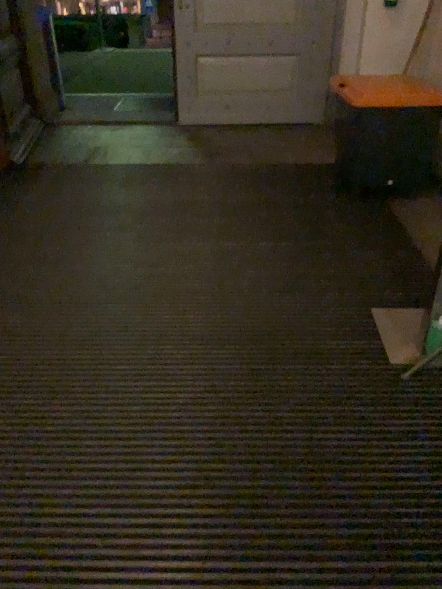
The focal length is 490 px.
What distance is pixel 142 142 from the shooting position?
4793mm

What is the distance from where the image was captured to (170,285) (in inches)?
102

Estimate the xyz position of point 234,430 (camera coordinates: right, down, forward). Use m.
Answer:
(0.05, 0.51, 1.76)

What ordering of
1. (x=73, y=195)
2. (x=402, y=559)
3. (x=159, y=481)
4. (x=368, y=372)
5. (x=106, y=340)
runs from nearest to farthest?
1. (x=402, y=559)
2. (x=159, y=481)
3. (x=368, y=372)
4. (x=106, y=340)
5. (x=73, y=195)

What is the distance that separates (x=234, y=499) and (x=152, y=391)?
0.57 meters

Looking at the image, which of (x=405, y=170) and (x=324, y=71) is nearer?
(x=405, y=170)

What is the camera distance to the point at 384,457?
5.41 ft

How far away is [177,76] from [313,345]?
3.75m

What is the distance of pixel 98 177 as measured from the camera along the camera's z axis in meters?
4.02

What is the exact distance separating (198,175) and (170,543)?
122 inches

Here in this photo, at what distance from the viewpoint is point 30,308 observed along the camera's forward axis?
7.97 feet

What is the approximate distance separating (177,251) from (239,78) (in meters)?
2.73

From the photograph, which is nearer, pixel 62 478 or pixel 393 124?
pixel 62 478

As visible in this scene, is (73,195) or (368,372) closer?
(368,372)

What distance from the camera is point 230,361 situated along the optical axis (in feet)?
6.82

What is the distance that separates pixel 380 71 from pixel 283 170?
3.88ft

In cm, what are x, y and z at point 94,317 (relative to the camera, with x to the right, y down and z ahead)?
(-60, 14, 235)

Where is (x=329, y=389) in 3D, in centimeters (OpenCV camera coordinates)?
(43, 39, 193)

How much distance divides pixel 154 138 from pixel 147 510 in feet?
13.4

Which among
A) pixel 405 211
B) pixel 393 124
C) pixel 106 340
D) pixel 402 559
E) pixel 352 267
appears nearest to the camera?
pixel 402 559

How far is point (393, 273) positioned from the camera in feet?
8.76

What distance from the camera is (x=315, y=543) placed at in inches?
55.2

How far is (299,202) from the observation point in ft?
11.6
